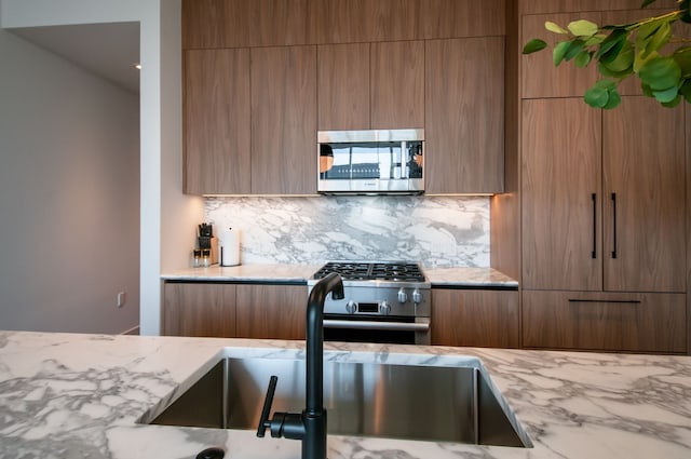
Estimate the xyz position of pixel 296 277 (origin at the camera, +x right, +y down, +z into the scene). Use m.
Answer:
(-0.30, 0.29, 2.35)

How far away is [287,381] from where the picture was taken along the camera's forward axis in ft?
3.39

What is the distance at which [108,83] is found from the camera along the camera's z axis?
12.0ft

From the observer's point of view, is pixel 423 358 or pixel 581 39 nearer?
pixel 581 39

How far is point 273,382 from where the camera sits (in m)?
0.55

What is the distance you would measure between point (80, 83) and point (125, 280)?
1906 mm

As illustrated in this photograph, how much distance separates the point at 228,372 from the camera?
104 centimetres

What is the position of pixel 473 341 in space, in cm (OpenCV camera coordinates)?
(72, 64, 217)

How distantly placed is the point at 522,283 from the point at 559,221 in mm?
397

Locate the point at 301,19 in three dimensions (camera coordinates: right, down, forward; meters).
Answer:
(-0.30, -1.43, 2.61)

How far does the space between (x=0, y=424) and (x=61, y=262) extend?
10.0 ft

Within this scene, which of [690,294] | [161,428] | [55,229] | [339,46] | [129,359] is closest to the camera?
[161,428]

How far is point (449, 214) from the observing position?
2.81 metres

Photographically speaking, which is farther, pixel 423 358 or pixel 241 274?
pixel 241 274

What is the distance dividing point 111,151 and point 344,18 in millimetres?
2638

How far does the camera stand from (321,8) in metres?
2.60

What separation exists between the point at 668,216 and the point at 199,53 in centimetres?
306

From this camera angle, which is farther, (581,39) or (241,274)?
(241,274)

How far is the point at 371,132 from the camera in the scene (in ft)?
8.28

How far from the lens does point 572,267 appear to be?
2.11 meters

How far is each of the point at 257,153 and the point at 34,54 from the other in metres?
1.86

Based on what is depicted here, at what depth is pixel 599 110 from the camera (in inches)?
82.0

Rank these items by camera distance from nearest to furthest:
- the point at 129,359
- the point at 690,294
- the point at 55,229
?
the point at 129,359
the point at 690,294
the point at 55,229
